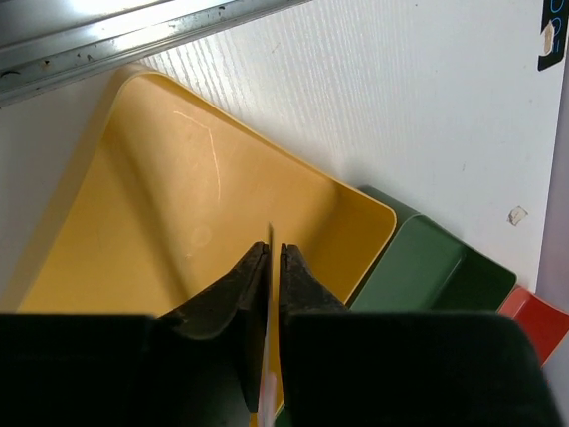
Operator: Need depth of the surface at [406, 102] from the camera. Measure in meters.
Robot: I'd estimate 0.294 meters.
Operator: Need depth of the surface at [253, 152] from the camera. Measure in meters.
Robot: I'd estimate 0.252 meters.
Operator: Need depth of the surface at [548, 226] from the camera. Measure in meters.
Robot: I'd estimate 0.458 meters.
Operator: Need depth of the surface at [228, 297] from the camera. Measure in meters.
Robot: I'd estimate 0.093 meters.
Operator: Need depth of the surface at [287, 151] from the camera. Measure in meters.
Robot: I'd estimate 0.258 meters.
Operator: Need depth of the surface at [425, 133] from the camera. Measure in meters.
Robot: I'd estimate 0.315 meters.
